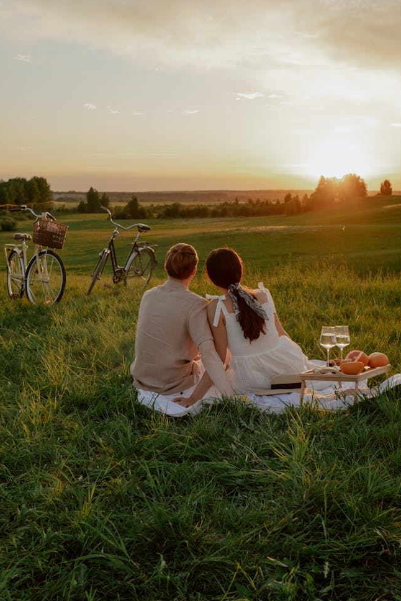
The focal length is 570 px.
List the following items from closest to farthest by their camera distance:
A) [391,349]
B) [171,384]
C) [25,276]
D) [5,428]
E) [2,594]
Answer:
1. [2,594]
2. [5,428]
3. [171,384]
4. [391,349]
5. [25,276]

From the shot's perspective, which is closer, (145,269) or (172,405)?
(172,405)

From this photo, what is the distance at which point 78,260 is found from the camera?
101ft

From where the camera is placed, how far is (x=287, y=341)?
5.16 metres

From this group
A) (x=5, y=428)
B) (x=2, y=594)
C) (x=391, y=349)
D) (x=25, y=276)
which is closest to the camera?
(x=2, y=594)

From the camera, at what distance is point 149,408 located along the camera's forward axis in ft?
15.8

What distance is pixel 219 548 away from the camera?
3.01m

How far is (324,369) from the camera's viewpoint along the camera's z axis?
4.58m

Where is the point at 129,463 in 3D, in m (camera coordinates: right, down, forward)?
(-0.49, 1.13, 3.93)

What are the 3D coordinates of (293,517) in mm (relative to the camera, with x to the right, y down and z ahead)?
(532, 1238, 3213)

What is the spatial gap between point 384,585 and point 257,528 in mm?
688

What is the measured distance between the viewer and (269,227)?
1663 inches

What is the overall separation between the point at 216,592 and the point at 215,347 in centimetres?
248

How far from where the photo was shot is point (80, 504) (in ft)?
10.8

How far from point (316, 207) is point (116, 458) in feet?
221

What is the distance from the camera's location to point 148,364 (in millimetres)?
5192

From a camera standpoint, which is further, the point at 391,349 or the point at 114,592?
the point at 391,349

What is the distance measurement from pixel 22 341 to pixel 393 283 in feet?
21.7

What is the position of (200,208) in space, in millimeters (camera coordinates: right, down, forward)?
(42, -10447, 64502)

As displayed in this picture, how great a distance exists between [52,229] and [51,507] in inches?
284

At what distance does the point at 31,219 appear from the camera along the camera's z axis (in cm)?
5477

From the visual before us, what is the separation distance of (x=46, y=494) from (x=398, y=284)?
8412 millimetres

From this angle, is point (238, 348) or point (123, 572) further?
point (238, 348)
